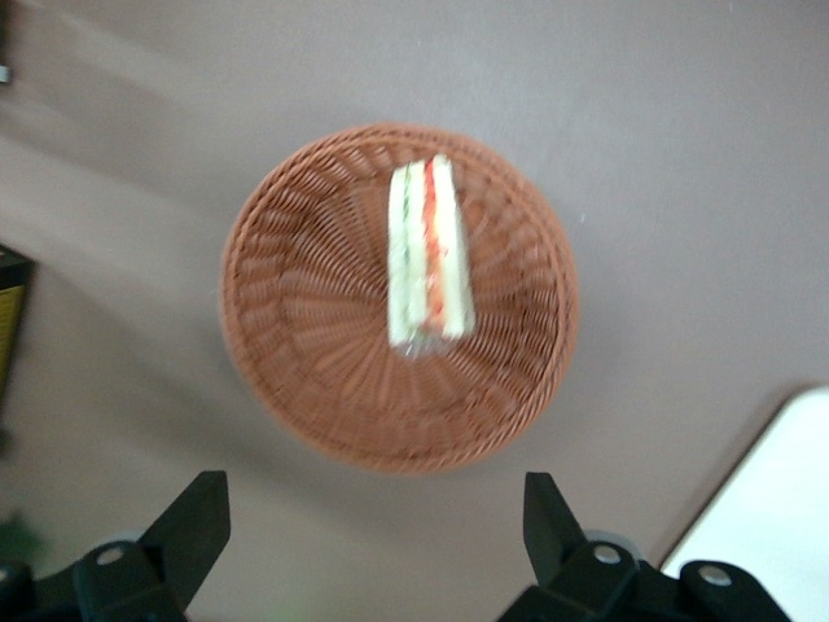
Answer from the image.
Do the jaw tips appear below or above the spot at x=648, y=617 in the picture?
above
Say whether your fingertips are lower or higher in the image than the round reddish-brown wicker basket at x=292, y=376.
lower
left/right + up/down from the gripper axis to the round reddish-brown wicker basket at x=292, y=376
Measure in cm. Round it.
10 cm left, 5 cm down
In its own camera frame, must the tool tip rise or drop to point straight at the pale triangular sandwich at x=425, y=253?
up
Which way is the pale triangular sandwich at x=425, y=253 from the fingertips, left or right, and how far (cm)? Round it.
2 cm right
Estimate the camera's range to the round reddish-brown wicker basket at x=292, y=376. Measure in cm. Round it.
46 cm
